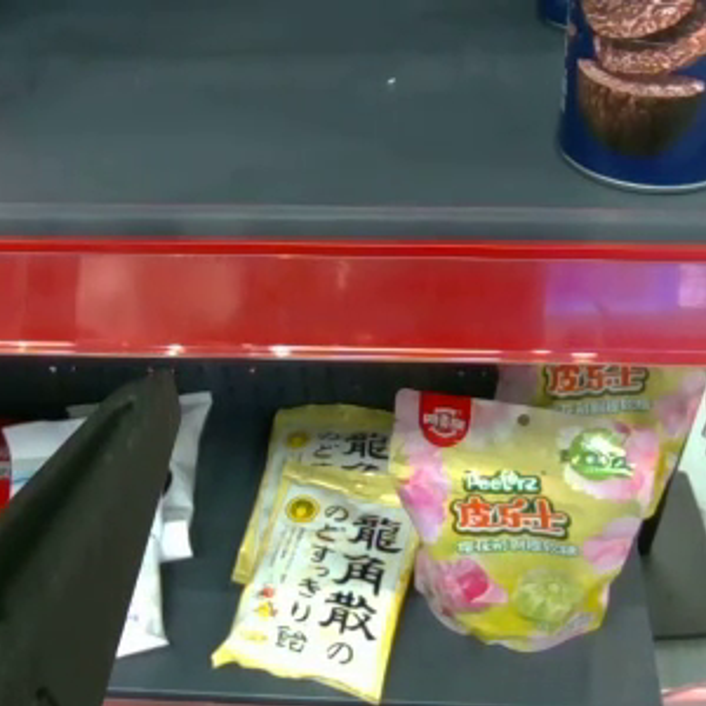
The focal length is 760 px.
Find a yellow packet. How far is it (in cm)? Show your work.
Location: (323, 596)
Endpoints: (260, 560), (404, 595)
Span in the image = √((404 − 260)² + (595 − 560)²) = 148 px
Physical span ≈ 11.9 cm
Distance from the camera = focal length × physical span / span in the image = 760 × 11.9 / 148 = 61.1 cm
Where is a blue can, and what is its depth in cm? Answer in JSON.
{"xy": [667, 57], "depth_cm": 22.8}
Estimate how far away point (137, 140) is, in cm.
28.6
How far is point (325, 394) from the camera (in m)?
0.746
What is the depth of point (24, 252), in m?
0.249
